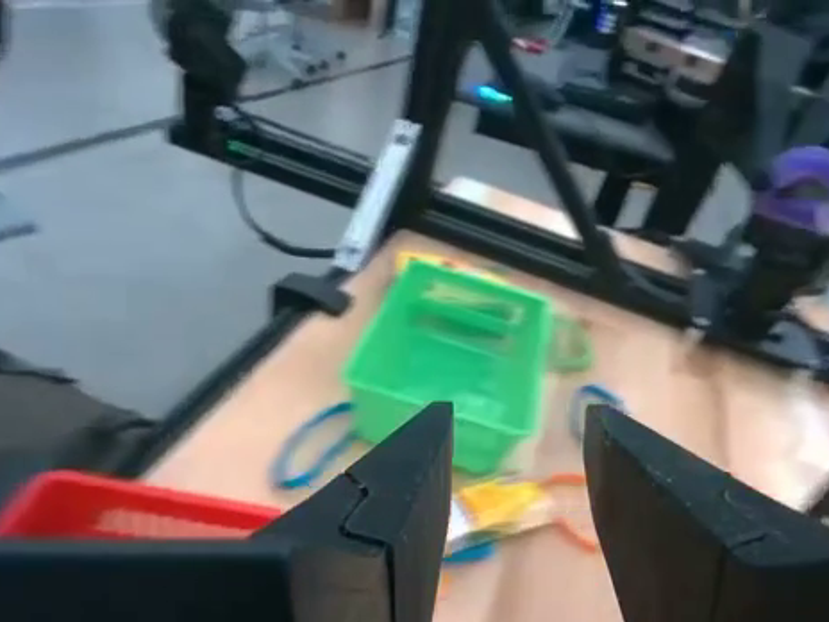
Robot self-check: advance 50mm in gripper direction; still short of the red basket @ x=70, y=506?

yes

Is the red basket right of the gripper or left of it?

left

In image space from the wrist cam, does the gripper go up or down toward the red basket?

down

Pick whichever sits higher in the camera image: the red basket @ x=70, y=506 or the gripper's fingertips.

the gripper's fingertips

